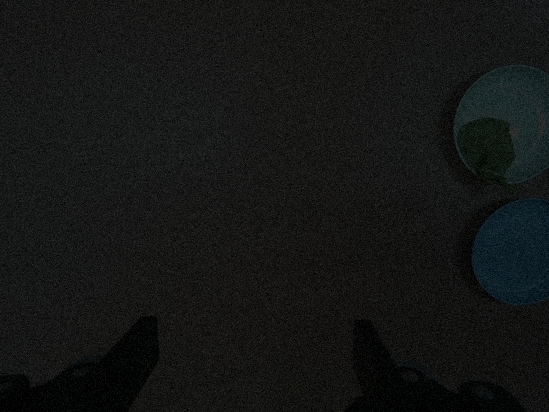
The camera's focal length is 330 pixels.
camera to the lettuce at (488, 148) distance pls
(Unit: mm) approximately 579 millimeters
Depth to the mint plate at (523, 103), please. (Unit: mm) approximately 575 millimeters
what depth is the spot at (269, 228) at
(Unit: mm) approximately 602 millimeters
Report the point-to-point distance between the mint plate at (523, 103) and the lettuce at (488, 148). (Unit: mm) approximately 98 millimeters
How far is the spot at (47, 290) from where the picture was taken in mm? approximately 611 millimeters
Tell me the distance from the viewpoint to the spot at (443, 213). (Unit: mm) approximately 604 millimeters
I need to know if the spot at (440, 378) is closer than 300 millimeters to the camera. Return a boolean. false
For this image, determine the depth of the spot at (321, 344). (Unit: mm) approximately 632 millimeters
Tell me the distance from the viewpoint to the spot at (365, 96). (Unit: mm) approximately 575 millimeters
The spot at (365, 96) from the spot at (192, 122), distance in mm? approximately 304 millimeters
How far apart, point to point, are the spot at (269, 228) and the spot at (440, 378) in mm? approximately 447 millimeters
